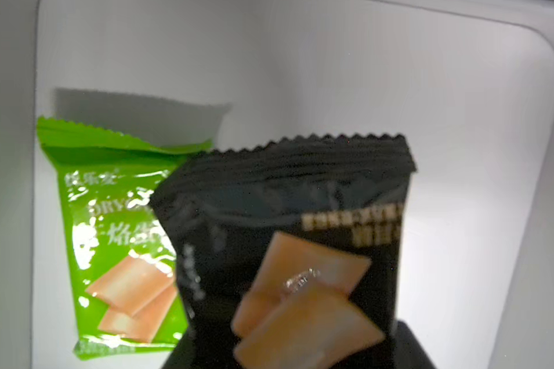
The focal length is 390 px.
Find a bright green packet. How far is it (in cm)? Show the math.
Location: (111, 169)
Opposite edges: (95, 356), (123, 134)
Size in the image = √((123 - 95)² + (356 - 134)²) = 224 px
True size ≈ 7.1 cm
Depth = focal length · true size / size in the image = 390 · 7.1 / 224 = 12.4 cm
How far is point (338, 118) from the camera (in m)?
0.136
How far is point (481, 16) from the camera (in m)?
0.135
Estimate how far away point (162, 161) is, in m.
0.118
